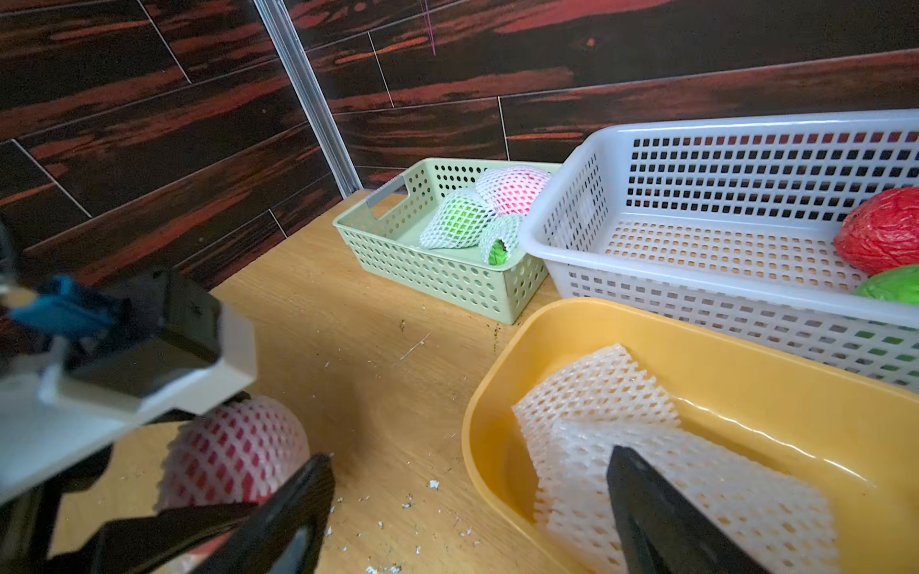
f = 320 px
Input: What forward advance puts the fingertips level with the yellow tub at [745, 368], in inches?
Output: Approx. 4.1 inches.
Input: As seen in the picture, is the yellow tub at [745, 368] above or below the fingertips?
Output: In the picture, the yellow tub at [745, 368] is above the fingertips.
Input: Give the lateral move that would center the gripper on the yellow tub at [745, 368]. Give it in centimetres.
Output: Looks like 18.2 centimetres right.
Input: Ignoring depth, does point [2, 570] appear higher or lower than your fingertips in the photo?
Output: In the photo, point [2, 570] appears lower than the fingertips.
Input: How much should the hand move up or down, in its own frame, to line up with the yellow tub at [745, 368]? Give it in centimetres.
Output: It's 5.2 centimetres down in the gripper's frame.
